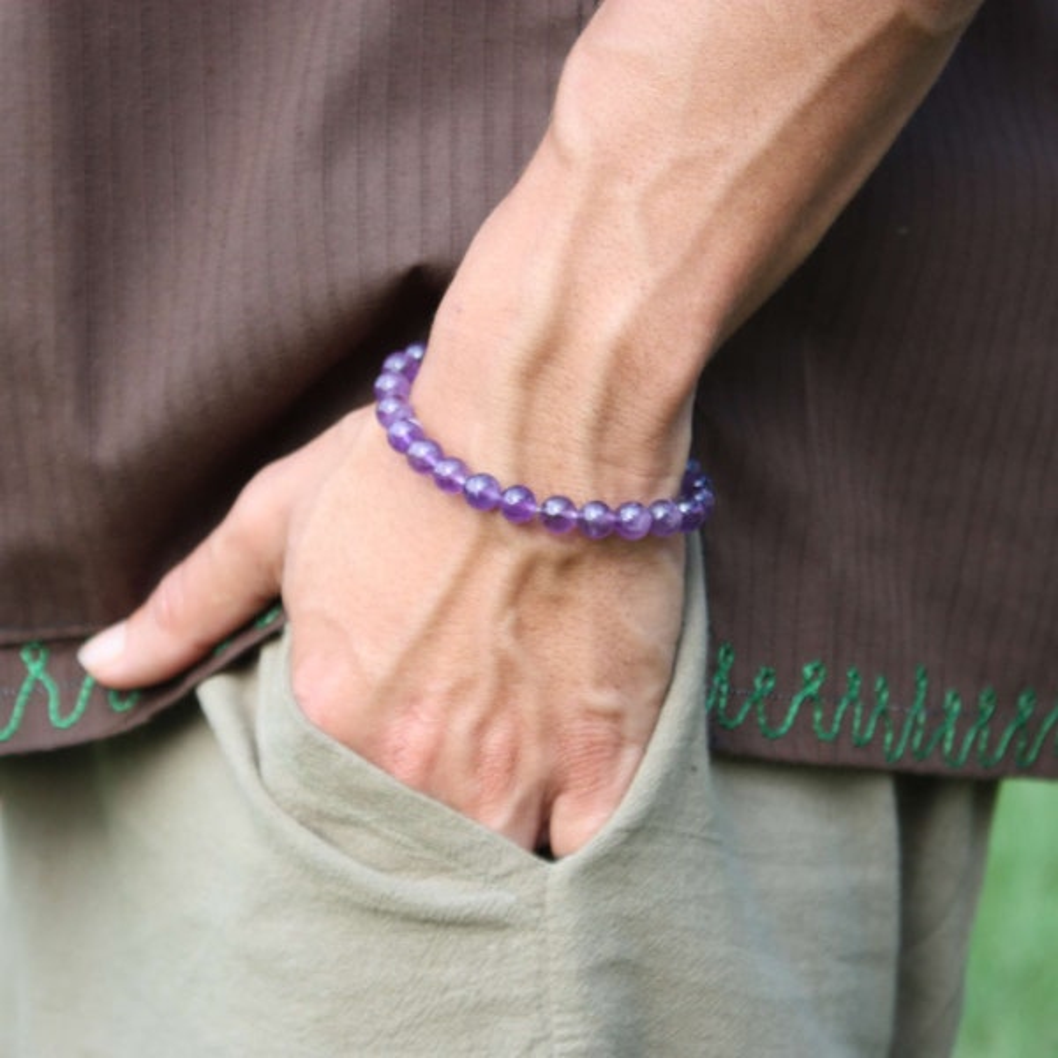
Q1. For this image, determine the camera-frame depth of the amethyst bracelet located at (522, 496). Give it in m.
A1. 0.604 m

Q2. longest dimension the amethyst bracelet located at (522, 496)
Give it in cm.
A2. 6.9 cm

